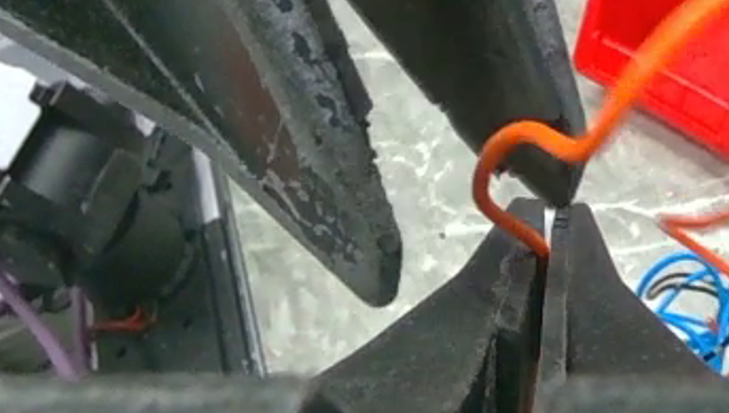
Which one is more distant from the lens: the surface at (20, 28) or the surface at (685, 56)? Reply in plain English.

Depth comparison of the surface at (20, 28) and the surface at (685, 56): the farther is the surface at (685, 56).

Which one is more distant from the lens: the surface at (636, 51) or the surface at (443, 58)? Reply in plain English.

Depth comparison of the surface at (636, 51) and the surface at (443, 58): the farther is the surface at (636, 51).

Which one is more distant from the lens: the surface at (399, 333) or the surface at (257, 303)? Reply in plain English.

Depth comparison of the surface at (399, 333) and the surface at (257, 303): the farther is the surface at (257, 303).

